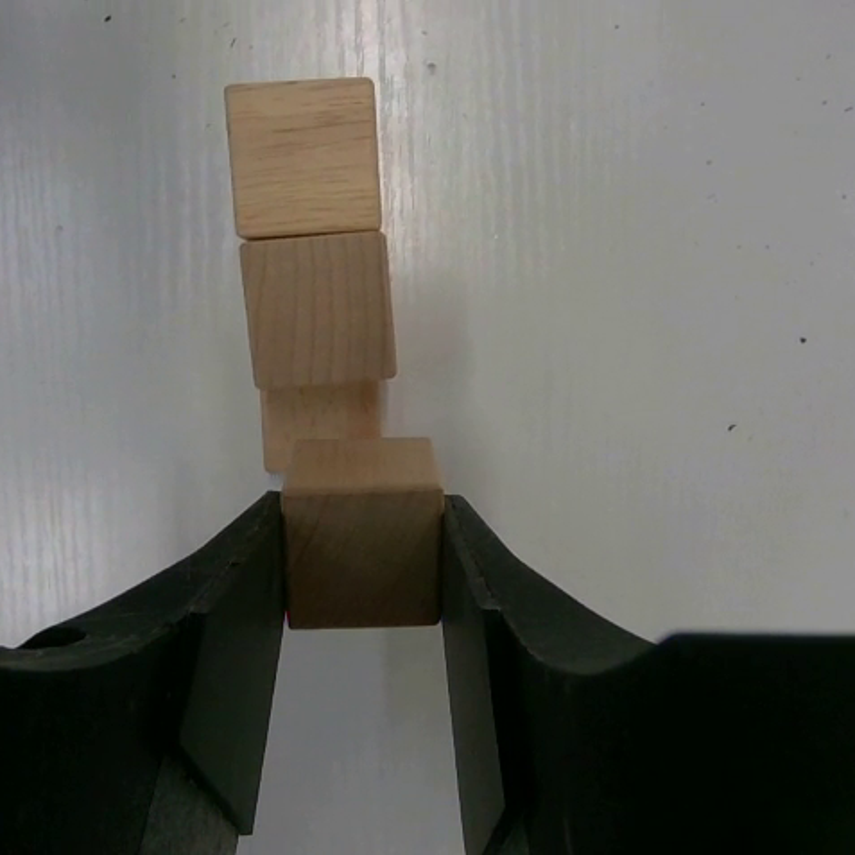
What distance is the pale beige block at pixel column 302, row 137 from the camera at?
Depth: 0.138 m.

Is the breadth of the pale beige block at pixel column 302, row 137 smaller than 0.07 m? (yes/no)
Yes

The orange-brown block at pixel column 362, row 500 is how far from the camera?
I'd estimate 0.129 m.

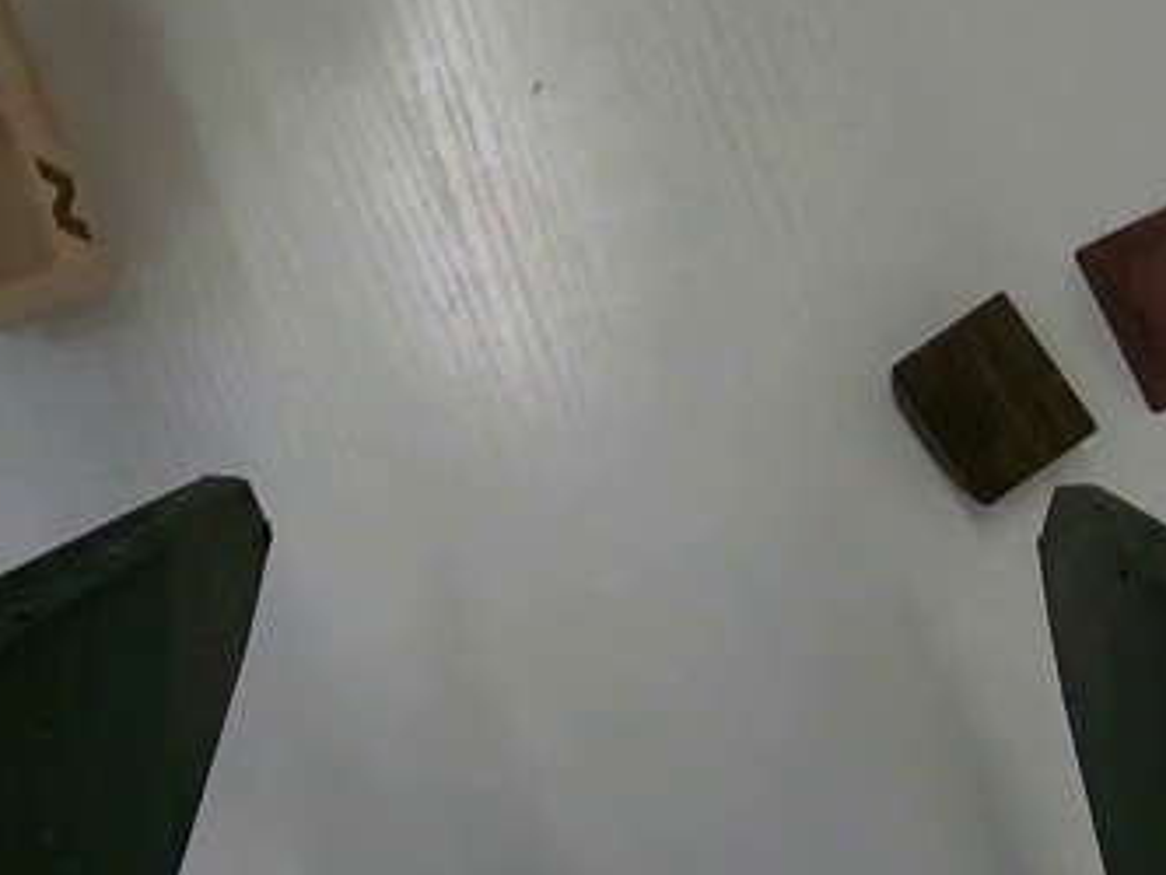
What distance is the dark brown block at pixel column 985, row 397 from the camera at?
Depth: 0.286 m.

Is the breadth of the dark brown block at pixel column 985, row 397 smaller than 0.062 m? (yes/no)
Yes

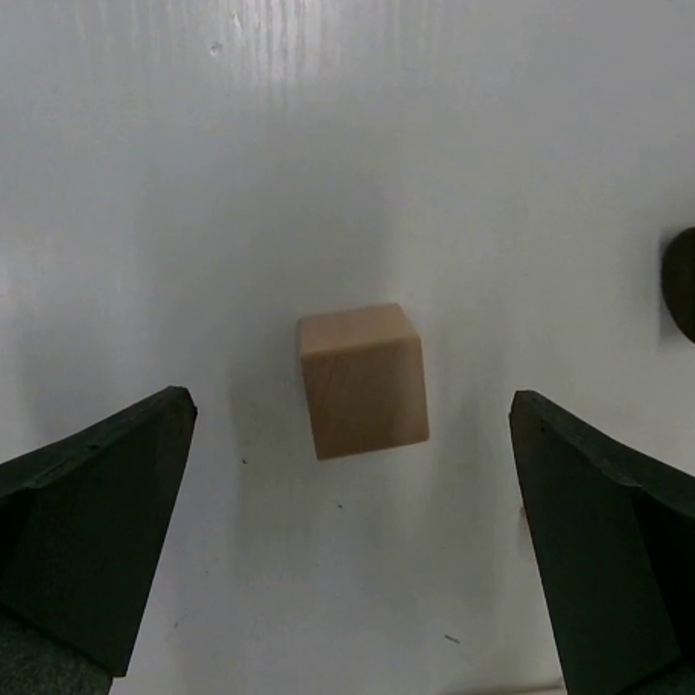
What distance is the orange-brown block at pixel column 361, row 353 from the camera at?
Depth: 0.146 m.

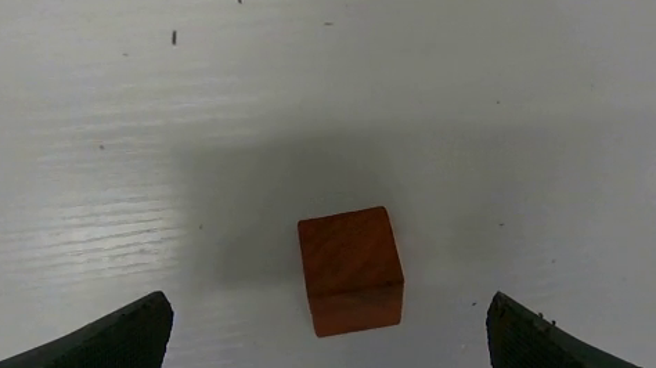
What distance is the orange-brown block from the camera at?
Depth: 0.166 m.

